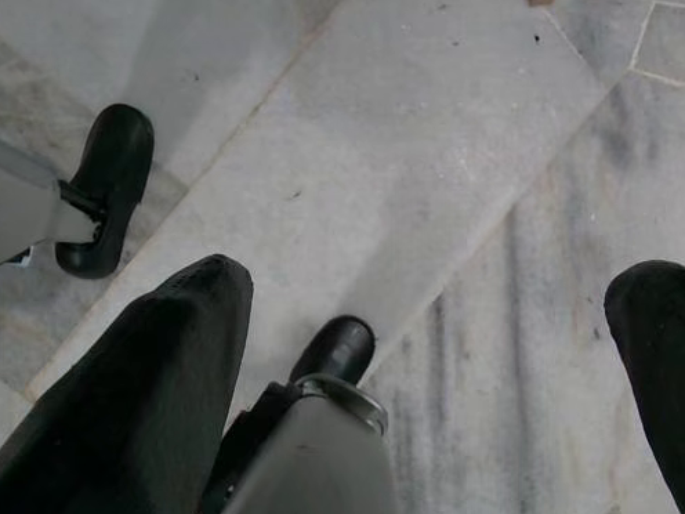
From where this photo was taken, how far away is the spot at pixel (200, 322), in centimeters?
7.8 centimeters
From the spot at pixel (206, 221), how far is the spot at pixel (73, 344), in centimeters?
20.5 centimeters
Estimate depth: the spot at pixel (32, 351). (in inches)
25.5 inches
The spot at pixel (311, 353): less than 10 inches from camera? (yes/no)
No
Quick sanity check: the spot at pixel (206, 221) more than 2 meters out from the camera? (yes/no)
No
